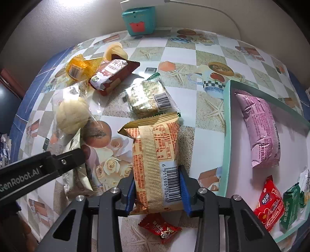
Q: Estimate how far from the lens the spot at 83,120 is. Measure in mm.
A: It's about 143 mm away.
Q: closer one? the desk at 182,58 / the teal-rimmed tray at 227,135
A: The teal-rimmed tray is closer.
Q: From where this photo was taken, how far away is the spot at 218,78, in mm?
A: Depth: 165 mm.
